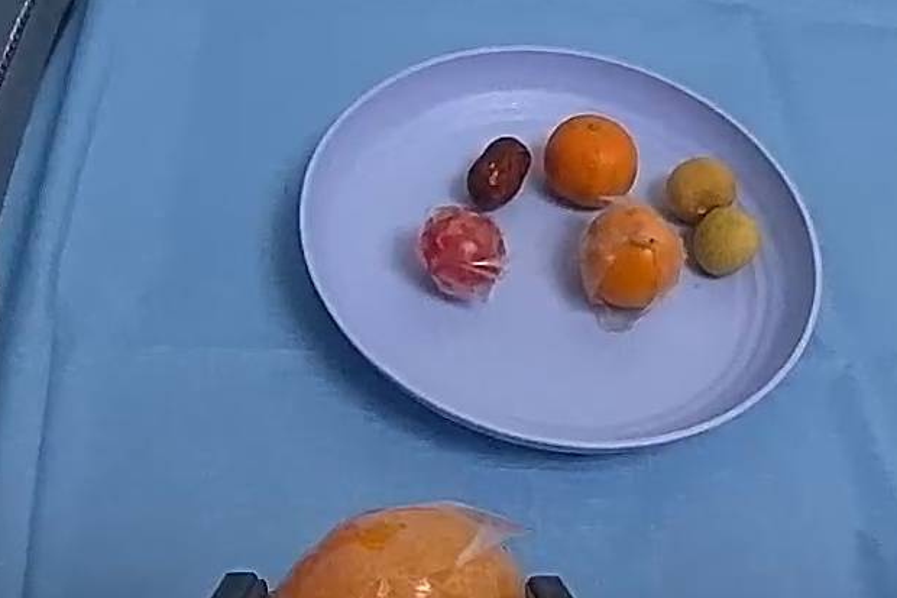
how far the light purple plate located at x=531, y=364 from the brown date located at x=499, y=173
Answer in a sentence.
The distance of the light purple plate located at x=531, y=364 from the brown date located at x=499, y=173 is about 8.2 cm.
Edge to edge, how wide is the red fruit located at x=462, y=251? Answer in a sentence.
The true width of the red fruit located at x=462, y=251 is 3.2 cm.
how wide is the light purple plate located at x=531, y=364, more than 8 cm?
Yes
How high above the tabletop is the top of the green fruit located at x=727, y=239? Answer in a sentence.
Measured up from the tabletop, the highest point of the green fruit located at x=727, y=239 is at 1.9 cm.
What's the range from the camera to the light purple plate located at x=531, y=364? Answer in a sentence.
The light purple plate located at x=531, y=364 lies at roughly 38.9 cm from the camera.
